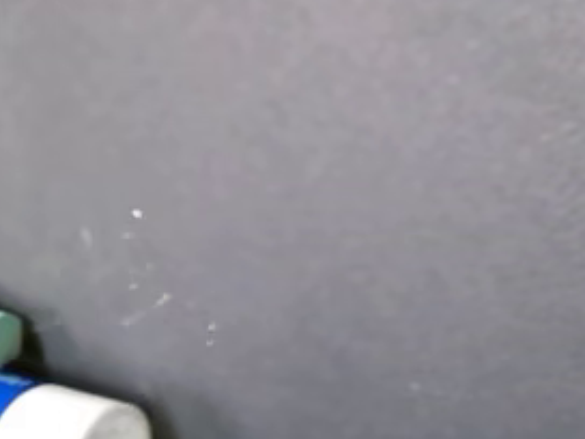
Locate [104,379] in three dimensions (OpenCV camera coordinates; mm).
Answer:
(-33, 28, 137)

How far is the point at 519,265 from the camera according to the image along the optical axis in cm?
7.8

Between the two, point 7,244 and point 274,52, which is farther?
point 7,244

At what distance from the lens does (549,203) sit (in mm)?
73

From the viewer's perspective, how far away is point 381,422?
0.098 meters

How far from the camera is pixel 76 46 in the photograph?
11.2 centimetres

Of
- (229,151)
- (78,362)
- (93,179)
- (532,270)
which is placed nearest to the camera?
(532,270)

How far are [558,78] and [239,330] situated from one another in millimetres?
60

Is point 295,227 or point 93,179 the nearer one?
point 295,227

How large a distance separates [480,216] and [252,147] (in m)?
0.032

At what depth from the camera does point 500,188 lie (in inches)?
3.01

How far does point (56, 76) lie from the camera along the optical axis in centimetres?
11.7

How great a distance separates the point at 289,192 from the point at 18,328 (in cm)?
7.4

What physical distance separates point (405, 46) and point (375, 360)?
0.040m

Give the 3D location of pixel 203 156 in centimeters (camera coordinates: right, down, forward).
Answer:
(-1.2, -0.8, 10.3)

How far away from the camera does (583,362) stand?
7.6 centimetres

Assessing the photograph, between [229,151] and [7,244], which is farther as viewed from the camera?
[7,244]

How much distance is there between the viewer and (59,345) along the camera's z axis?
0.143m

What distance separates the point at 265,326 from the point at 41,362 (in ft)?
0.203

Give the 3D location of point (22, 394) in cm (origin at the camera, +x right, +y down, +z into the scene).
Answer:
(-4.5, 3.0, 13.1)

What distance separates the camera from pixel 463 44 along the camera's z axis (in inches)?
2.93

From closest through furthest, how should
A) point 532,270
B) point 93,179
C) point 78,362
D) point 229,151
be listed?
point 532,270, point 229,151, point 93,179, point 78,362

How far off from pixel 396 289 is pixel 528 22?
0.035m
